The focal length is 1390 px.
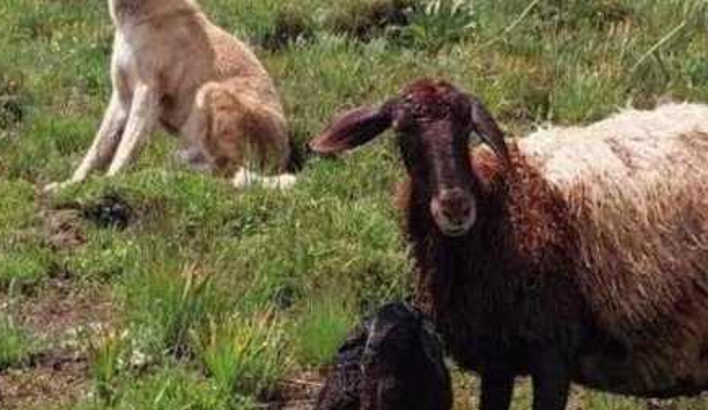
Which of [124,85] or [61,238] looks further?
[124,85]

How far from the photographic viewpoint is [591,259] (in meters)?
4.70

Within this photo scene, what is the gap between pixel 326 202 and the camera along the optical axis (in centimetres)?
768

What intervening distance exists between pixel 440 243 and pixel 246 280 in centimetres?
225

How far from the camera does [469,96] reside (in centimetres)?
432

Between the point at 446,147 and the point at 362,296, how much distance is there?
8.50 feet

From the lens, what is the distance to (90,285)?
6875 millimetres

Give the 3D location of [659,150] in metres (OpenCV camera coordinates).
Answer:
(1.11, -0.20, 5.04)

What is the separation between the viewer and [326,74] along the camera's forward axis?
10.6 metres

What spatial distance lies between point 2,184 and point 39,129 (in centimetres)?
153

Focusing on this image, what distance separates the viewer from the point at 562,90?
32.2 feet

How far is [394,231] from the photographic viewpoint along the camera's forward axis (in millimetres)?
7309

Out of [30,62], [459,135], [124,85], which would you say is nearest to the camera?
[459,135]

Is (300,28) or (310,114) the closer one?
(310,114)

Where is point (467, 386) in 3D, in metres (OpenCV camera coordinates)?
(0.48, 0.77, 5.91)

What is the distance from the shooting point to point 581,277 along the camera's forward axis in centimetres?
468

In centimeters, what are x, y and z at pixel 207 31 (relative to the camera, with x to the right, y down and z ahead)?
(-104, -123, 985)

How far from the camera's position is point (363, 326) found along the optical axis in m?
4.83

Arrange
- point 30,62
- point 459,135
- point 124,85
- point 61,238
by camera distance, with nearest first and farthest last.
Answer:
1. point 459,135
2. point 61,238
3. point 124,85
4. point 30,62

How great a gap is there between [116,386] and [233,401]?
486 mm

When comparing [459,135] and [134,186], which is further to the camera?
[134,186]

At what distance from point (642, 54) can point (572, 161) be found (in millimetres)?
6302

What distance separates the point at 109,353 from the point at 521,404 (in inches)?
66.4
